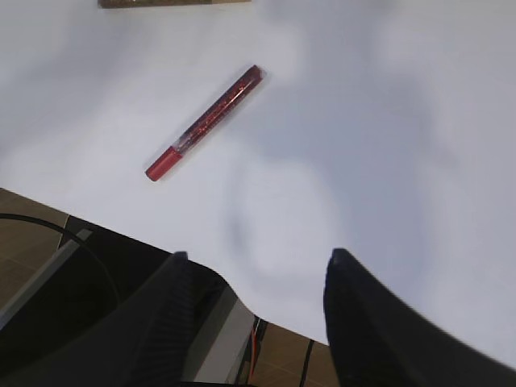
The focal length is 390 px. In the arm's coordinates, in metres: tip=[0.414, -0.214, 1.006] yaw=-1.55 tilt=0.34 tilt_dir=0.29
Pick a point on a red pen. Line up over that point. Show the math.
Red pen: pixel (251, 78)
Where the gripper would land: (274, 181)
Error right in the image ≈ -0.019 m
Error up in the image ≈ 0.085 m
Image right, in the arm's axes = (cos(yaw), sin(yaw)) = (cos(-1.55), sin(-1.55)) = (0.021, -1.000)
Image up, in the arm's axes = (-sin(yaw), cos(yaw)) = (1.000, 0.021)
Move = error right × image right + error up × image up = -0.019 × (0.021, -1.000) + 0.085 × (1.000, 0.021) = (0.085, 0.021) m
New position = tip + move = (0.414, -0.214) + (0.085, 0.021) = (0.499, -0.193) m
Distance to move = √(0.085² + 0.021²) = 0.088 m
Lined up before moving (within 0.02 m)? 0.088 ≥ 0.02, so no
